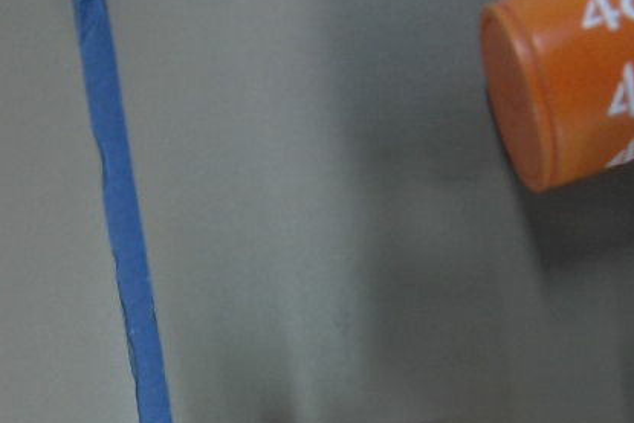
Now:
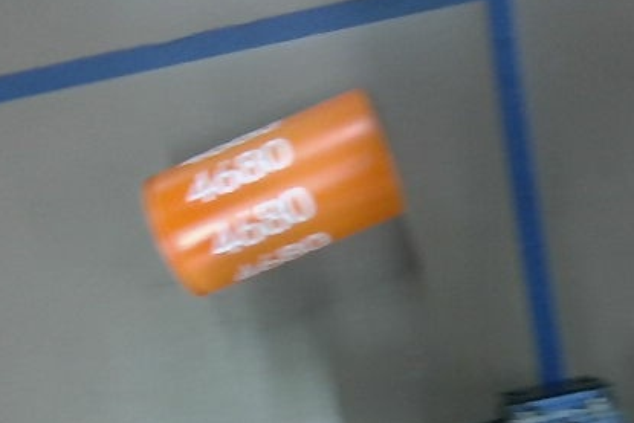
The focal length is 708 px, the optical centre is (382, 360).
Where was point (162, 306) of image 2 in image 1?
[442, 210]
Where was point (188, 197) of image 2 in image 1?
[584, 21]
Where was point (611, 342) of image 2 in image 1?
out of view
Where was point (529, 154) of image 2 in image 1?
out of view
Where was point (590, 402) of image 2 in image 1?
out of view
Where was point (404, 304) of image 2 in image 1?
out of view
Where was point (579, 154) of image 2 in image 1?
out of view
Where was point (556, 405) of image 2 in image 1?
out of view
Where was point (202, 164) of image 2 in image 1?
out of view
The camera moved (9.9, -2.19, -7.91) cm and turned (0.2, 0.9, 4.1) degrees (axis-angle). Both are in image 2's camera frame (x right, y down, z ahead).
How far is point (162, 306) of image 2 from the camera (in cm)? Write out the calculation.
In image 1: (442, 210)
Lens distortion: small
Corrected for the turn = (442, 210) rotated by (-0.2, -0.9, -4.1) degrees = (420, 209)
Shift in x = 420 − 162 = 258 px
Pixels from centre = 420 − 382 = 38 px
Depth = (focal length × move right − pixels from centre × move ahead) / shift = (708 × 9.9 − 38 × (-7.91)) / 258 = (7009.2 − (-300.58)) / 258 = 7309.78 / 258 = 28.3 cm
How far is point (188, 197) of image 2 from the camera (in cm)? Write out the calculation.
In image 1: (584, 21)
Lens distortion: small
Corrected for the turn = (584, 21) rotated by (-0.2, -0.9, -4.1) degrees = (547, 12)
Shift in x = 547 − 188 = 359 px
Pixels from centre = 547 − 382 = 165 px
Depth = (focal length × move right − pixels from centre × move ahead) / shift = (708 × 9.9 − 165 × (-7.91)) / 359 = (7009.2 − (-1305.15)) / 359 = 8314.35 / 359 = 23.2 cm
